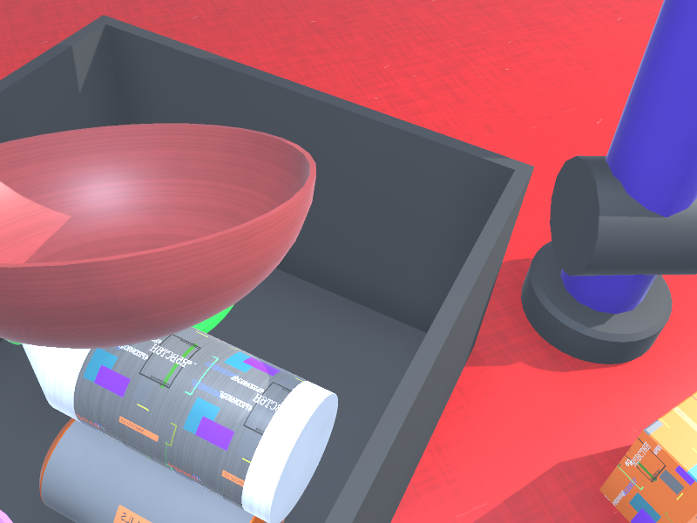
the bottle at (199,413) distance from lens (mm):
331
distant one of the bowl at (138,212), pixel (143,23):
pixel (143,23)
true distance pixel (641,343) to the bowl at (138,212) (mm):
351
camera depth of pixel (335,484) (mm):
444
